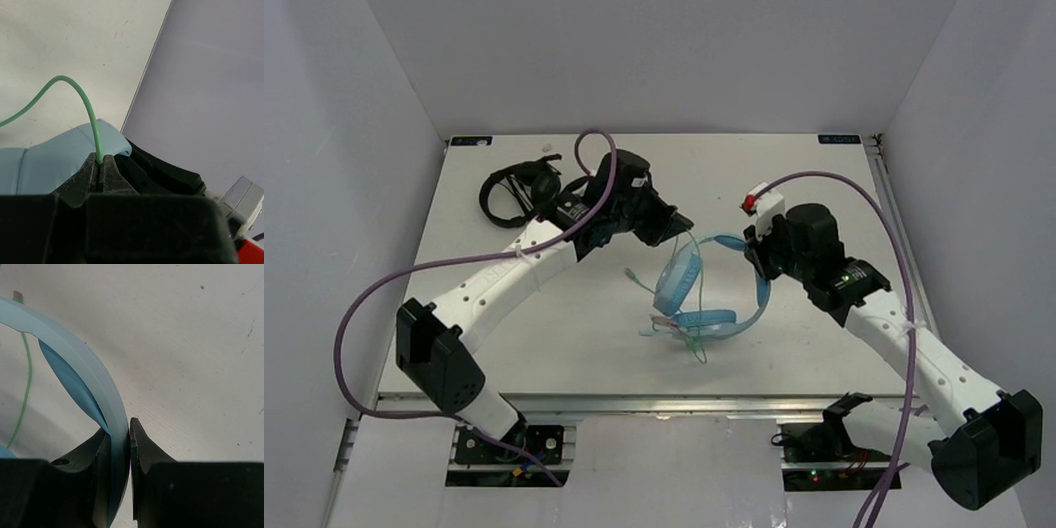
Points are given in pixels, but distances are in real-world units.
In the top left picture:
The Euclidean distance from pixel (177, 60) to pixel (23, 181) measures 613mm.
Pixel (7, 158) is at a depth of 176mm.
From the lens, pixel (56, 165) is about 172mm away.
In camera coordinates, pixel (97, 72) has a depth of 483mm.
